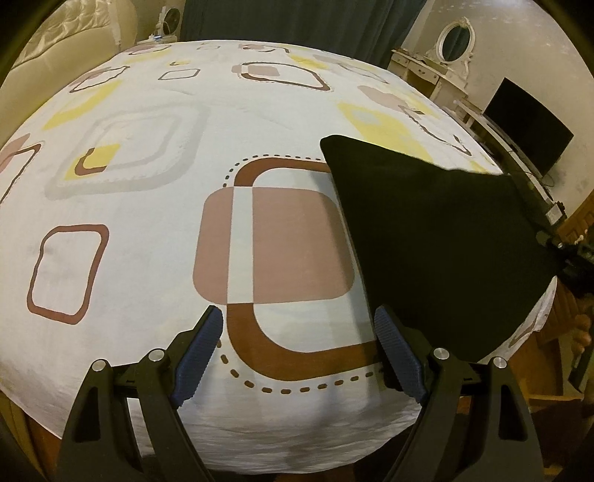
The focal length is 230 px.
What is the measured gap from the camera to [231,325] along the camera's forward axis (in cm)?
14.3

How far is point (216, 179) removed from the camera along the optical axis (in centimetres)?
21.5

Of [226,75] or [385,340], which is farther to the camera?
[226,75]

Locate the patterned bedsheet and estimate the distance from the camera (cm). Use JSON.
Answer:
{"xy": [148, 222], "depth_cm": 16.9}

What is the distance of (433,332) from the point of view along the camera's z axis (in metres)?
0.13

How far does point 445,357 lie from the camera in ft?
0.22

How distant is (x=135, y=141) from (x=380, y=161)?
316 millimetres

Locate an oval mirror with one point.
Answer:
(454,37)

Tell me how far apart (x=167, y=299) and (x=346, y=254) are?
15.1cm

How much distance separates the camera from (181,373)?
64 mm

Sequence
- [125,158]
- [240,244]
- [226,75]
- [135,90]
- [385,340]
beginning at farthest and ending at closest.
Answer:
[226,75]
[135,90]
[125,158]
[240,244]
[385,340]

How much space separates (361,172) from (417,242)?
0.282ft

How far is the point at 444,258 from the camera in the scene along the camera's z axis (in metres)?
0.15

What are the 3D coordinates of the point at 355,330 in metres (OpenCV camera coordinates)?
(0.043, 0.063, 0.162)

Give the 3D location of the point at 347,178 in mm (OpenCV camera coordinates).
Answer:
(46, -66, 207)

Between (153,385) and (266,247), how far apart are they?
0.14m

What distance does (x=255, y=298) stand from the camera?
158 millimetres

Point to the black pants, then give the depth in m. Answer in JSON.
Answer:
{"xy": [438, 237], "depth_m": 0.164}

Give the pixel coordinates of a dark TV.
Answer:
[526, 125]

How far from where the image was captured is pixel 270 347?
141 mm

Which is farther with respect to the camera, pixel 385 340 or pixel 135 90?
pixel 135 90
